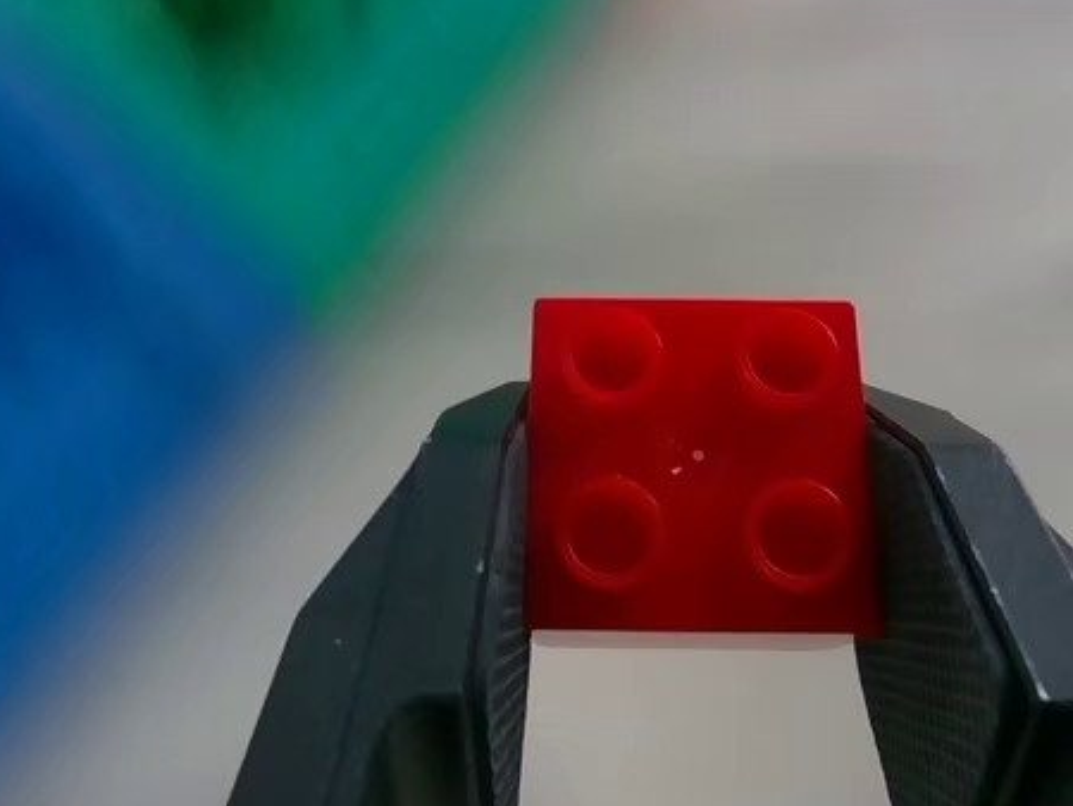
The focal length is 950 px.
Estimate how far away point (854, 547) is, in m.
0.085
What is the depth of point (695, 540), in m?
0.085
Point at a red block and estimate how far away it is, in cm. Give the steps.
Location: (699, 466)
Edge pixels: (702, 633), (707, 299)
Apparent size = √((707 − 702)² + (633 − 299)²) = 334 px
Physical size ≈ 3.1 cm
Distance from the camera = focal length × physical size ÷ apparent size = 950 × 3.1 ÷ 334 = 8.8 cm
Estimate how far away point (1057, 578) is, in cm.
6.5
